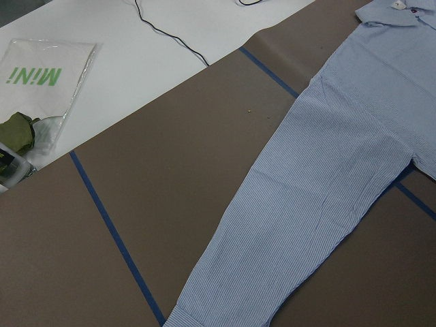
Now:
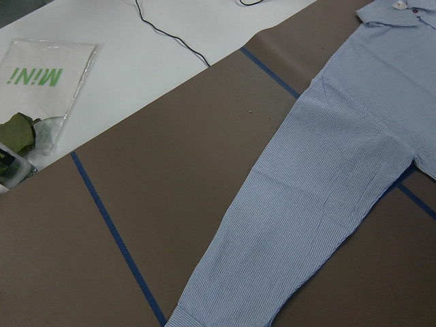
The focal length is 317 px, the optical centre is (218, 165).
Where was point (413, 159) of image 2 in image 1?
[412, 159]
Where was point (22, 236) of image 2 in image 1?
[21, 235]
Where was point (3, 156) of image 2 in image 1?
[2, 155]
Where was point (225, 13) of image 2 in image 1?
[224, 13]
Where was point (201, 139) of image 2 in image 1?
[200, 138]
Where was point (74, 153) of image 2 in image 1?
[73, 153]
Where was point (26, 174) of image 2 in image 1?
[25, 173]
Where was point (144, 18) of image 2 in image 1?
[143, 18]
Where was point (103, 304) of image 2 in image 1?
[102, 304]
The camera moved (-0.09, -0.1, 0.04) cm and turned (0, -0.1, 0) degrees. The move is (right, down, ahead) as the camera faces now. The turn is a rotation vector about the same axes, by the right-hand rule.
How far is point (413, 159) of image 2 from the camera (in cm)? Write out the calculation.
Match in image 1: (412, 159)
Lens distortion: small
Corrected for the turn = (412, 159) rotated by (0, 0.1, 0) degrees = (413, 159)
Parallax in x = 413 - 413 = 0 px, too small to triangulate
Depth by eye ~ 50.3 cm
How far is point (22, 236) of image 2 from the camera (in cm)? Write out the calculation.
Match in image 1: (21, 235)
Lens distortion: small
Corrected for the turn = (21, 235) rotated by (0, 0.1, 0) degrees = (22, 235)
Parallax in y = 235 - 236 = -1 px, too small to triangulate
Depth by eye ~ 52.8 cm
